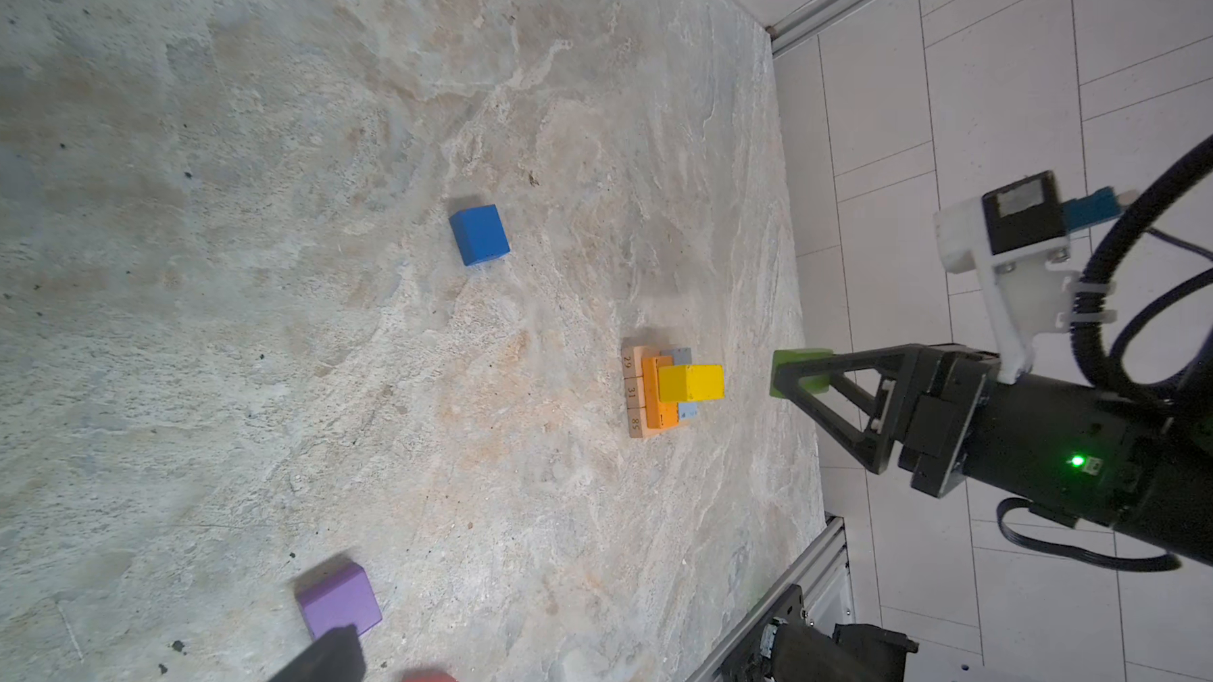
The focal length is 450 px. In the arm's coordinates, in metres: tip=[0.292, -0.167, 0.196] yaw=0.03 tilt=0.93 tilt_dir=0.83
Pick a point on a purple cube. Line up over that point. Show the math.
Purple cube: pixel (336, 604)
Going straight down, the gripper lands at: (312, 542)
Offset right in the picture ≈ 0.009 m
Offset up in the picture ≈ -0.026 m
Picture right, in the arm's axes = (cos(yaw), sin(yaw)) = (cos(0.03), sin(0.03)) = (1.000, 0.030)
Picture up, in the arm's axes = (-sin(yaw), cos(yaw)) = (-0.030, 1.000)
Move = offset right × picture right + offset up × picture up = 0.009 × (1.000, 0.030) + (-0.026) × (-0.030, 1.000) = (0.010, -0.026) m
Goal = tip + move = (0.292, -0.167) + (0.010, -0.026) = (0.302, -0.193) m
Length of the move = √(0.010² + (-0.026)²) = 0.028 m
Lined up before the move (within 0.02 m)? 0.028 ≥ 0.02, so no
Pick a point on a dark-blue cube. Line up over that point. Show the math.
Dark-blue cube: pixel (476, 224)
Going straight down, the gripper lands at: (312, 542)
Offset right in the picture ≈ 0.075 m
Offset up in the picture ≈ 0.178 m
Picture right, in the arm's axes = (cos(yaw), sin(yaw)) = (cos(0.03), sin(0.03)) = (1.000, 0.030)
Picture up, in the arm's axes = (-sin(yaw), cos(yaw)) = (-0.030, 1.000)
Move = offset right × picture right + offset up × picture up = 0.075 × (1.000, 0.030) + 0.178 × (-0.030, 1.000) = (0.070, 0.180) m
Goal = tip + move = (0.292, -0.167) + (0.070, 0.180) = (0.362, 0.013) m
Length of the move = √(0.070² + 0.180²) = 0.193 m
Lined up before the move (within 0.02 m)? 0.193 ≥ 0.02, so no
